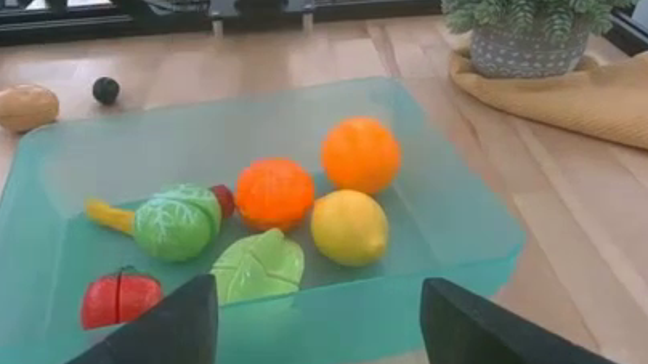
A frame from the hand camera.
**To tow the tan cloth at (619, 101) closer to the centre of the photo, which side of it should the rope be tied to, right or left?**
left

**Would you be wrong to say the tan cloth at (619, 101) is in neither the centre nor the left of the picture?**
no

